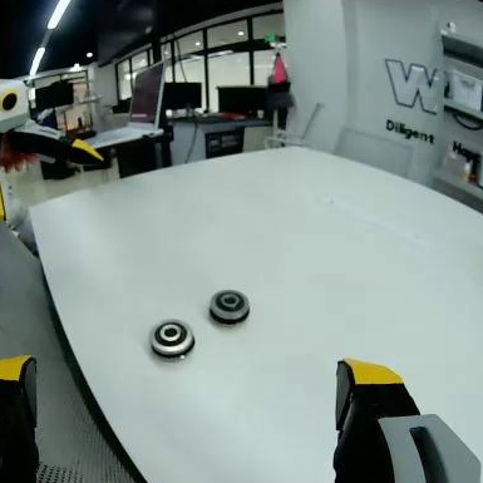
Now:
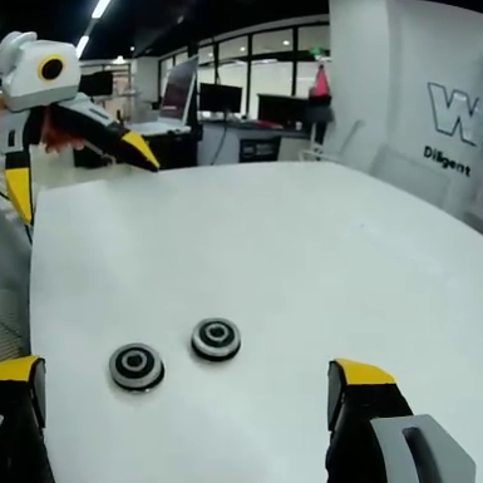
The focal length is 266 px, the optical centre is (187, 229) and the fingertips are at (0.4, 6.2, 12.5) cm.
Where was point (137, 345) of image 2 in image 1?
[170, 320]
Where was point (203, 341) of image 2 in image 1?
[220, 309]
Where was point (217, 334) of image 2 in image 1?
[230, 302]
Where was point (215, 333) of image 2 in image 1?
[228, 301]
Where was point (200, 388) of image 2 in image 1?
[224, 347]
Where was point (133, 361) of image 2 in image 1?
[169, 333]
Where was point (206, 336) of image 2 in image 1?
[222, 305]
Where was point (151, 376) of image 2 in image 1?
[185, 344]
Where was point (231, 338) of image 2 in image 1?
[242, 303]
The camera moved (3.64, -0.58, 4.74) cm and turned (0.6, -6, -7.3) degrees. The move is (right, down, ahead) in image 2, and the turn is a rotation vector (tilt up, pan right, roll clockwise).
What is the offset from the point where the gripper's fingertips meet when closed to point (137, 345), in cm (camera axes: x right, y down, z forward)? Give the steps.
Same point in image 1: (170, 320)
Lens distortion: large, but it has little effect on this depth
With the camera's turn undone = (170, 320) rotated by (-0.6, 6, 7.3) degrees = (186, 322)
Parallax in x = 186 - 137 = 49 px
Pixels from centre = 186 - 187 = -1 px
Depth = (focal length * move right - pixels from centre * move ahead) / parallax = (266 * 3.64 - (-1) * 4.74) / 49 = (968.24 - (-4.74)) / 49 = 972.98 / 49 = 19.9 cm
Right of the camera ~ -4.1 cm
Down from the camera ~ 9.4 cm
From the fingertips = (right, down, depth) - fingertips = (-4.1, 9.4, 19.9) - (0.4, 6.2, 12.5) = (-4.5, 3.2, 7.4) cm
Between the fingers? no
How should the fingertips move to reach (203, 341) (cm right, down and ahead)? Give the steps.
Same point in image 1: (220, 309)
Lens distortion: small
With the camera's turn undone = (220, 309) rotated by (-0.6, 6, 7.3) degrees = (238, 319)
Parallax in x = 238 - 203 = 35 px
Pixels from centre = 238 - 187 = 51 px
Depth = (focal length * move right - pixels from centre * move ahead) / parallax = (266 * 3.64 - 51 * 4.74) / 35 = (968.24 - 241.74) / 35 = 726.5 / 35 = 20.8 cm
Right of the camera ~ 1.3 cm
Down from the camera ~ 9.3 cm
From the fingertips = (right, down, depth) - fingertips = (1.3, 9.3, 20.8) - (0.4, 6.2, 12.5) = (0.9, 3.1, 8.3) cm
Between the fingers? no
